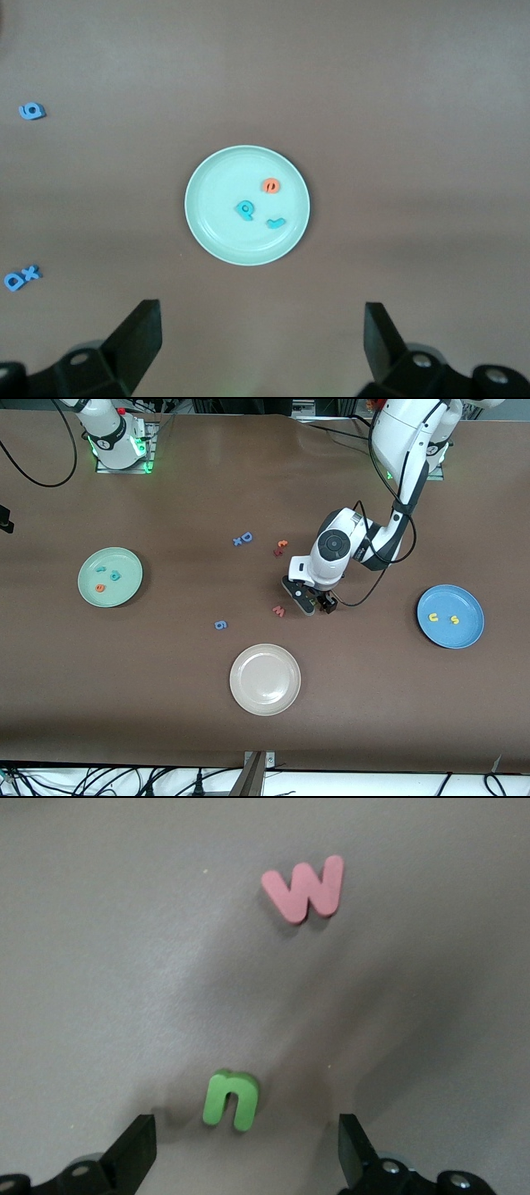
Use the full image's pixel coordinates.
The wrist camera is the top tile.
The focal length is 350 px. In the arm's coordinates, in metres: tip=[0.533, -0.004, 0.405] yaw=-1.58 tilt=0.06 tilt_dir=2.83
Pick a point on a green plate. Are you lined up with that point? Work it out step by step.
Green plate: at (216, 227)
Spot straight below the gripper: (283, 178)
Offset right in the image ≈ -0.114 m
Offset up in the image ≈ -0.082 m
Image right, in the arm's axes = (cos(yaw), sin(yaw)) = (cos(-1.58), sin(-1.58)) = (-0.009, -1.000)
Image up, in the arm's axes = (-sin(yaw), cos(yaw)) = (1.000, -0.009)
Move = offset right × image right + offset up × image up = -0.114 × (-0.009, -1.000) + (-0.082) × (1.000, -0.009) = (-0.081, 0.115) m
New position = tip + move = (0.533, -0.004) + (-0.081, 0.115) = (0.452, 0.111) m
Length of the move = √((-0.081)² + 0.115²) = 0.141 m
Lined up (within 0.02 m)? 0.141 ≥ 0.02, so no
